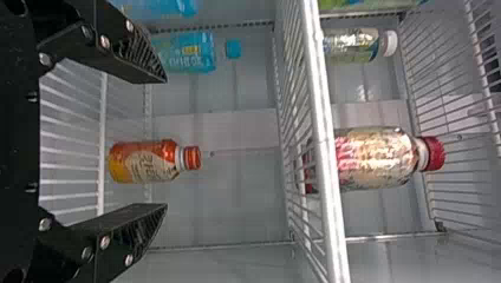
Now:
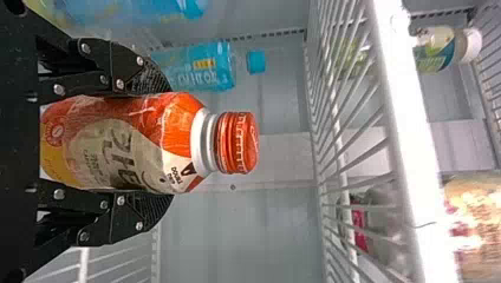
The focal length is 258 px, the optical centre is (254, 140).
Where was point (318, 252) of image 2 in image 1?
[281, 203]
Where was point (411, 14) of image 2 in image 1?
[358, 14]
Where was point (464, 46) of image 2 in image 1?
[386, 44]
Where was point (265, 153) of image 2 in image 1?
[239, 126]
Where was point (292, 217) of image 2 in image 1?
[261, 177]
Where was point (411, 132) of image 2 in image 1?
[320, 96]
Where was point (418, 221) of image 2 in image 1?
[320, 139]
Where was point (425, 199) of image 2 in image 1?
[324, 129]
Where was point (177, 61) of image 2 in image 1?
[169, 47]
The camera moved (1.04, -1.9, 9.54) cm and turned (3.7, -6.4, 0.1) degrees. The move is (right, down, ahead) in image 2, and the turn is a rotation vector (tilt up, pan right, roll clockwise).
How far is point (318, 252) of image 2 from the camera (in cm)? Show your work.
Match in image 1: (281, 203)
Lens distortion: small
With the camera's turn undone = (281, 203) rotated by (-3.7, 6.4, -0.1) degrees = (312, 222)
Shift in y = 222 - 252 = -30 px
Pixels from centre = 222 - 140 = 82 px
Depth = (focal length * move down - pixels from centre * move ahead) / shift = (258 * (-1.9) - 82 * 9.54) / (-30) = (-490.2 - 782.28) / (-30) = -1272.48 / (-30) = 42.4 cm
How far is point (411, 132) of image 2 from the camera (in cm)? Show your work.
Match in image 1: (320, 96)
Lens distortion: small
With the camera's turn undone = (320, 96) rotated by (-3.7, 6.4, -0.1) degrees = (351, 112)
Shift in x = 351 - 411 = -60 px
Pixels from centre = 351 - 254 = 97 px
Depth = (focal length * move right - pixels from centre * move ahead) / shift = (258 * 1.04 - 97 * 9.54) / (-60) = (268.32 - 925.38) / (-60) = -657.06 / (-60) = 11.0 cm
